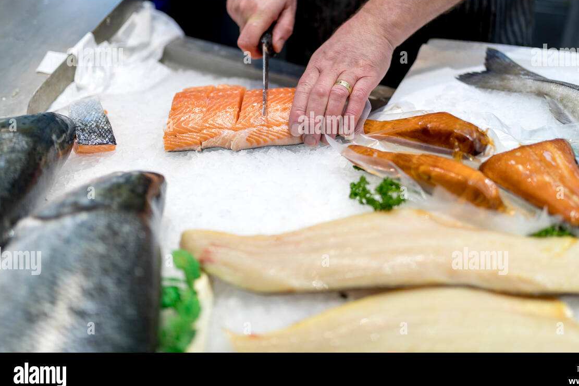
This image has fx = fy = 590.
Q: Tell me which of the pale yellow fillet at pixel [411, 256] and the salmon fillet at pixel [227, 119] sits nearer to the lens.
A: pale yellow fillet
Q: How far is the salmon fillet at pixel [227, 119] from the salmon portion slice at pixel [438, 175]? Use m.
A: 0.280
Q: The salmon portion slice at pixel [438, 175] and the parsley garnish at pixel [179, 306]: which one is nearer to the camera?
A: parsley garnish
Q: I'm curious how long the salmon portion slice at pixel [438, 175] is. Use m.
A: 0.163
